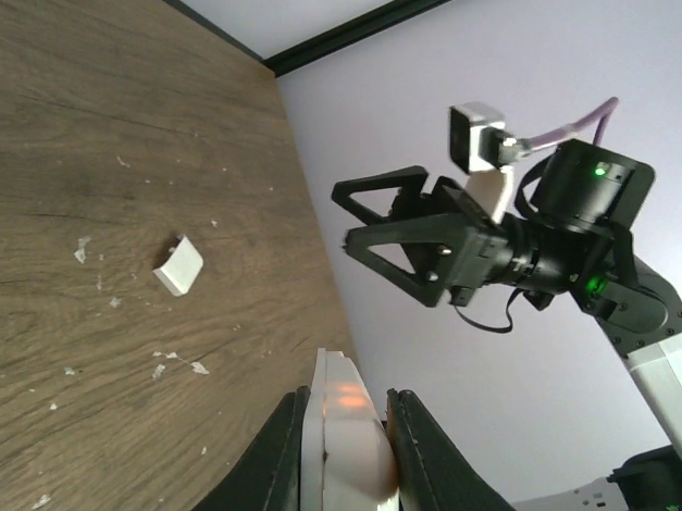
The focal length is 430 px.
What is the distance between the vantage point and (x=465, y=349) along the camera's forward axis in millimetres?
777

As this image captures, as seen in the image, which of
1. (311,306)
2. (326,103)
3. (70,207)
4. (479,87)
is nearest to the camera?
(70,207)

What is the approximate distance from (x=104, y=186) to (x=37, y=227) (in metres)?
0.075

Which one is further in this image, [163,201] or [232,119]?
[232,119]

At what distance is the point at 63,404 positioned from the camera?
27.1 cm

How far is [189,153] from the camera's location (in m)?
0.473

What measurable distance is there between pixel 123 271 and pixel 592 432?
780 mm

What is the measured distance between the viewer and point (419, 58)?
757mm

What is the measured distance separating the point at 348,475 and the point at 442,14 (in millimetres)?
835

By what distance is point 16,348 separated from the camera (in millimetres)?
256

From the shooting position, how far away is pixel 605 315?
0.332 meters

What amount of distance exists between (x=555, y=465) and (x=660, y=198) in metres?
0.492

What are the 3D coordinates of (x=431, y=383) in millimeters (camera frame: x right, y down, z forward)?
(171, 242, 801)

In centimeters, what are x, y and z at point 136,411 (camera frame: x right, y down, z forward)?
(-15.5, 11.8, 32.1)

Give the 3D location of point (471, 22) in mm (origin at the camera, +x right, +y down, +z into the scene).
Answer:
(224, -400, 727)

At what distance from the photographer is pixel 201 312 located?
421 mm

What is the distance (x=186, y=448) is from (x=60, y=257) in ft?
0.601

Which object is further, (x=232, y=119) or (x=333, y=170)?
(x=333, y=170)

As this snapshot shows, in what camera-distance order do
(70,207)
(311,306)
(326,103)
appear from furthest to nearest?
1. (326,103)
2. (311,306)
3. (70,207)

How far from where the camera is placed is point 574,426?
73.3 centimetres

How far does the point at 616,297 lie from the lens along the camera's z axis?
32.3 centimetres

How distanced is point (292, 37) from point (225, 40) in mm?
169

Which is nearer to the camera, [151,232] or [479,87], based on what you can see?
[151,232]
